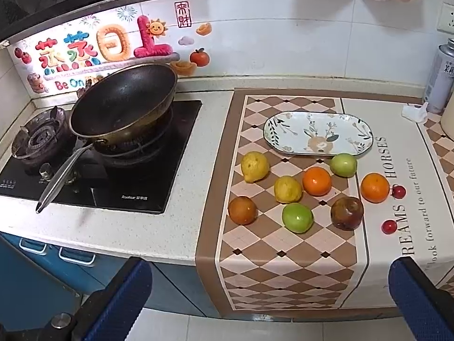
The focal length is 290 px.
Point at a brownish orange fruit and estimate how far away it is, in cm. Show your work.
Location: (242, 210)
Endpoints: (228, 211), (257, 211)
Size in the image = 257 − 228 = 29 px
Physical size ≈ 5.6 cm
Depth = focal length × physical size ÷ size in the image = 290 × 5.6 ÷ 29 = 56.0 cm
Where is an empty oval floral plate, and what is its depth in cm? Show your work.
Location: (317, 133)
Endpoints: (263, 132), (373, 136)
Size in the image = √((373 − 263)² + (136 − 132)²) = 110 px
Physical size ≈ 28.0 cm
Depth = focal length × physical size ÷ size in the image = 290 × 28.0 ÷ 110 = 73.8 cm
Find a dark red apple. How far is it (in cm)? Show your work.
Location: (347, 213)
Endpoints: (347, 196), (347, 230)
Size in the image = 230 − 196 = 34 px
Physical size ≈ 6.6 cm
Depth = focal length × physical size ÷ size in the image = 290 × 6.6 ÷ 34 = 56.3 cm
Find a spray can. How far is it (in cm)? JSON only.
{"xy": [442, 75], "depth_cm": 70.1}
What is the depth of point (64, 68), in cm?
80.4
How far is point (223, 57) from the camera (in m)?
0.81
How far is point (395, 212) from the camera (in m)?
0.57
